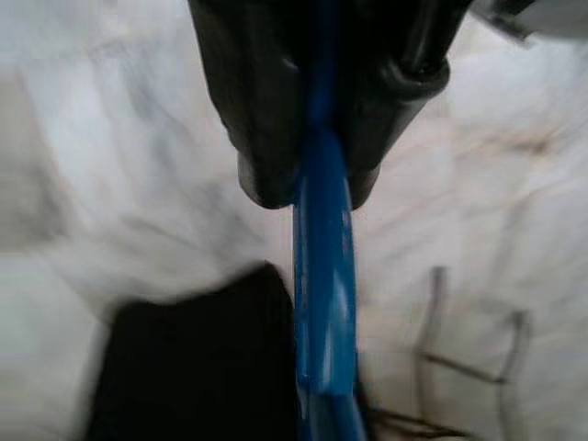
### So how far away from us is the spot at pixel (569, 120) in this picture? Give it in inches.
Roughly 35.0 inches from the viewpoint.

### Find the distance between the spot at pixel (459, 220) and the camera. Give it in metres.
Depth: 0.930 metres.

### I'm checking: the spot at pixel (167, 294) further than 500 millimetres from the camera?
yes

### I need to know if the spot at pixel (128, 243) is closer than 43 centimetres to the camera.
no

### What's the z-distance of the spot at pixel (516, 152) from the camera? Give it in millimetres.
895 millimetres from the camera.

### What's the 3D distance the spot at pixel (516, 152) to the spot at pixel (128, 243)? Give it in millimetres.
Estimated: 945 millimetres.

